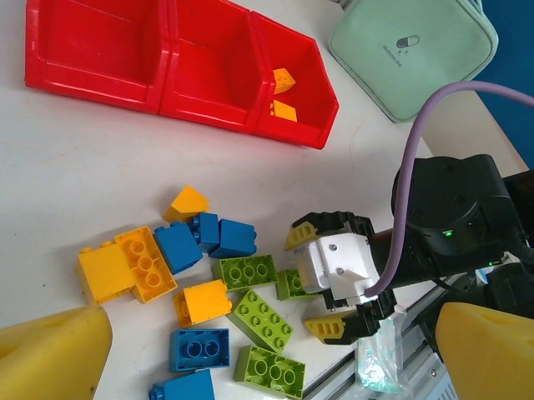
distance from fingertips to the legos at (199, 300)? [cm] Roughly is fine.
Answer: 21
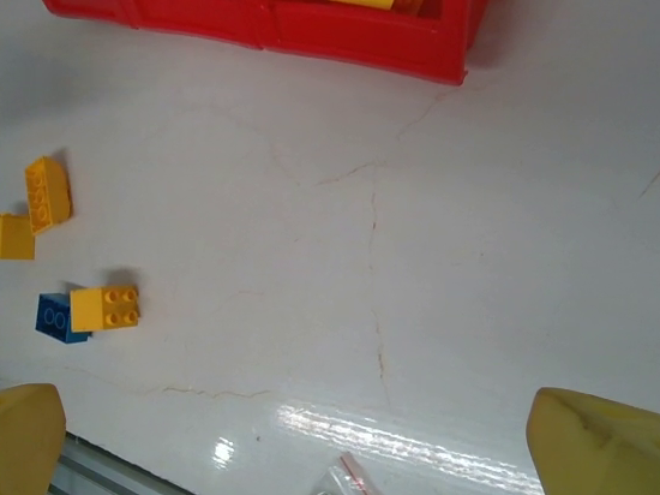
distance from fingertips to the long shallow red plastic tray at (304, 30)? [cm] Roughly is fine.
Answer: 21
